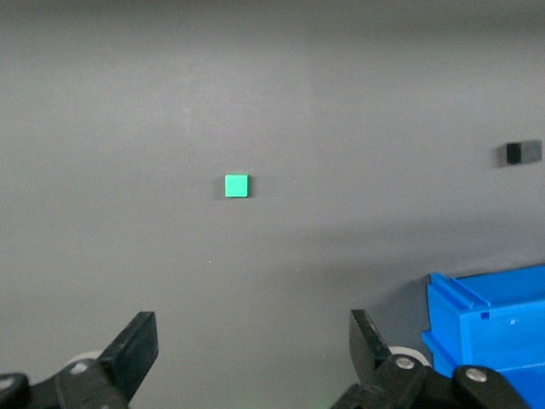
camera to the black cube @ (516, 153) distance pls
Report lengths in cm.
55.6cm.
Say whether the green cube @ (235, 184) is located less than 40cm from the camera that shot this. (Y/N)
N.
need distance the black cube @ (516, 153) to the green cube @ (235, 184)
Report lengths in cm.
48.0cm.
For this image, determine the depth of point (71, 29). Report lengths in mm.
533mm.
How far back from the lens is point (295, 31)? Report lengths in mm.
535mm.
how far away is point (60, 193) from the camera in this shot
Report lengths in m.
0.580m.
